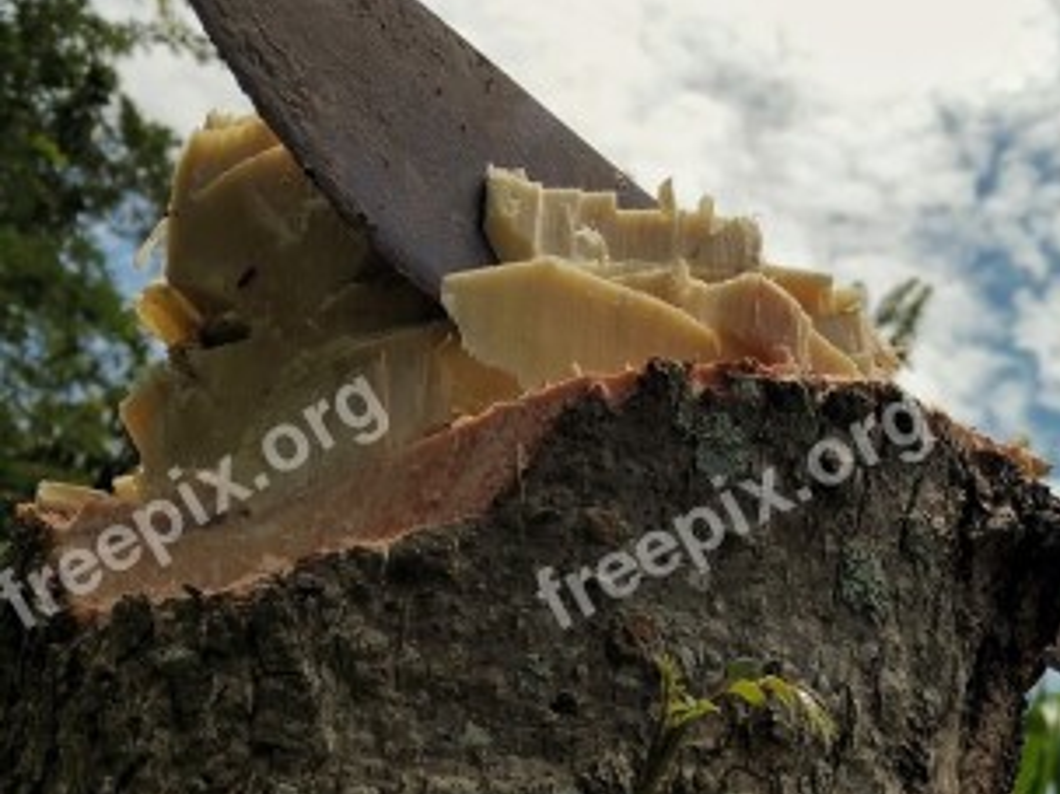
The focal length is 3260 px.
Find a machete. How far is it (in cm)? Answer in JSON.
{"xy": [428, 222], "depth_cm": 83.1}
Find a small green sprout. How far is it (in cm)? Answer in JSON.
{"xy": [729, 690], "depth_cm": 77.7}
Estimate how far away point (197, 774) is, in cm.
77.0
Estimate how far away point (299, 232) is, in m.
0.840
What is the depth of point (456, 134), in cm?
85.7
